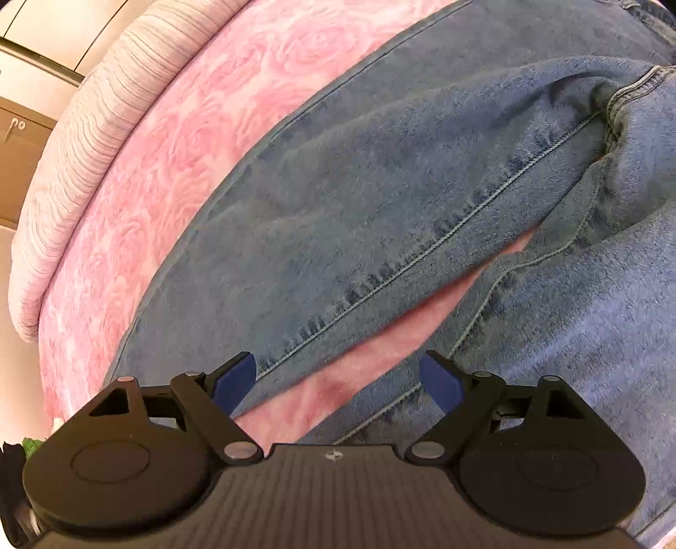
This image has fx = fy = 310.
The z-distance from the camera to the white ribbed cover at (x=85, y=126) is 495 millimeters.
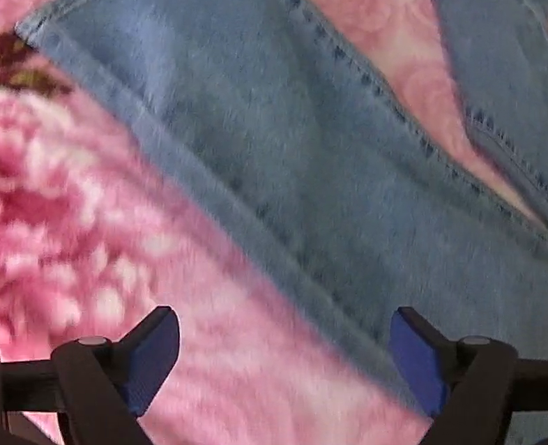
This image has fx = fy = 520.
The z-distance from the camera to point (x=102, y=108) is 286 millimeters.
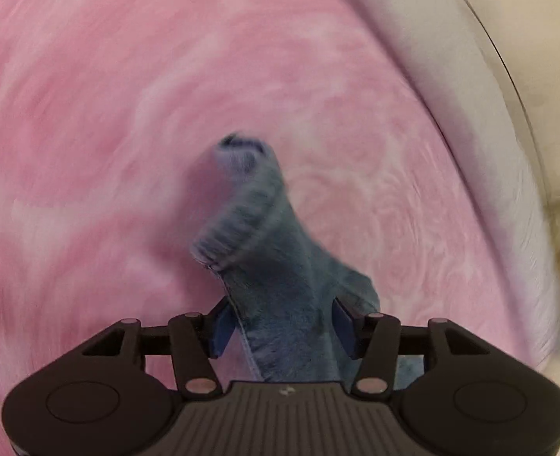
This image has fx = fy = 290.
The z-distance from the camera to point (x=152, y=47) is 153 millimeters.
